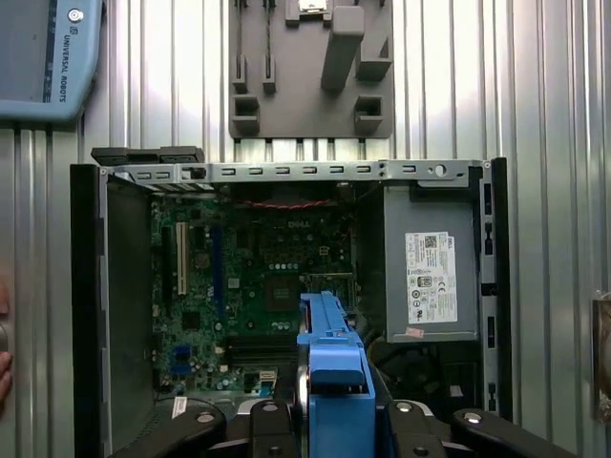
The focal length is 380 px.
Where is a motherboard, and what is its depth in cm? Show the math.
Position in the image: (234, 262)
Endpoints: (153, 295), (354, 293)
Size in pixels = sqrt((354 - 153)**2 + (295 - 293)**2) = 201 px
Physical size ~ 24.3 cm
Depth = focal length * physical size / size in pixels = 380 * 24.3 / 201 = 45.9 cm
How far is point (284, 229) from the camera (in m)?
0.463
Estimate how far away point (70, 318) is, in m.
0.473
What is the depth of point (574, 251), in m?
0.493
